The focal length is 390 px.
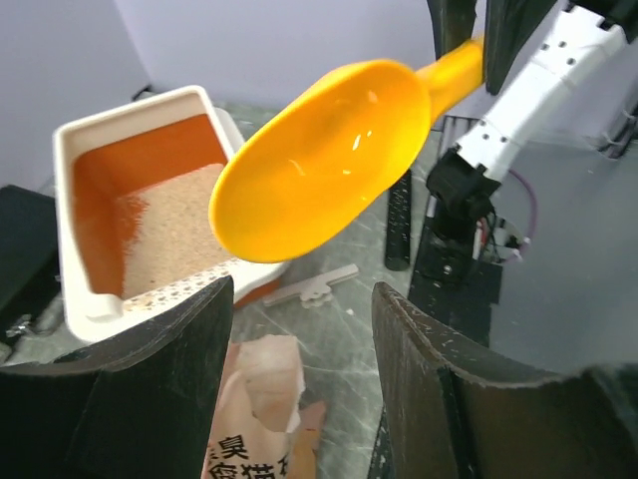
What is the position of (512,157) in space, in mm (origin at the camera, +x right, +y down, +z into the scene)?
(244, -106, 484)

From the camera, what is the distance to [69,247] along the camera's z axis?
48.0cm

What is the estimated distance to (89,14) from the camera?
772 mm

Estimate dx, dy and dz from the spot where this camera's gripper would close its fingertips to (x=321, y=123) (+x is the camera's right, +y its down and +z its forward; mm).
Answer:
(7, -67, 13)

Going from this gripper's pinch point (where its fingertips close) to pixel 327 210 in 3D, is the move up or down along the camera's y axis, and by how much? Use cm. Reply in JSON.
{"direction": "up", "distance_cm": 3.2}

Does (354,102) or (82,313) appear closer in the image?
(354,102)

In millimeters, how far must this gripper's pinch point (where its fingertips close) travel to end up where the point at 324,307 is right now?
425

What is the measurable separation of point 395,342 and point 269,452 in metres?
0.240

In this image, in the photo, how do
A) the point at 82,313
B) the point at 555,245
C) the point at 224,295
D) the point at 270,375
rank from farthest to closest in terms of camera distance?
the point at 555,245
the point at 82,313
the point at 270,375
the point at 224,295

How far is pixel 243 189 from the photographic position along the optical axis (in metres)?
0.145

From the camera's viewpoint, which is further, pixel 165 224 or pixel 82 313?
pixel 165 224

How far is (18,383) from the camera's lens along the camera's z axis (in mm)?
44

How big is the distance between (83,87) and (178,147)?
295mm

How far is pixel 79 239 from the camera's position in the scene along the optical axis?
0.501 meters

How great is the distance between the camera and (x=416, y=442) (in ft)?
0.279

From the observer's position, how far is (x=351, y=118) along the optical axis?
174 mm

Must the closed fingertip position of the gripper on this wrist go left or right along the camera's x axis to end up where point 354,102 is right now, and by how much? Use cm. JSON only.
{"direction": "right", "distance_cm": 2.2}

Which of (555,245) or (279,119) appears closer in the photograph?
(279,119)

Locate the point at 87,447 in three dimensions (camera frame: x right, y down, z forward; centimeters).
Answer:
(-3.6, 3.3, 6.1)

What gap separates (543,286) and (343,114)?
513mm

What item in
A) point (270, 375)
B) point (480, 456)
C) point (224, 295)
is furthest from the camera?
point (270, 375)

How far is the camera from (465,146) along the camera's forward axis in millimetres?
503

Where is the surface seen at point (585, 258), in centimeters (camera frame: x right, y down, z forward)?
(40.3, 2.5, 58.1)

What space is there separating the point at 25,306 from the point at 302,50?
2.149 ft

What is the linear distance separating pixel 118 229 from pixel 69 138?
161 millimetres

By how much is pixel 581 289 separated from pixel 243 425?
1.665 ft

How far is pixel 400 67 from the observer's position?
0.567 feet
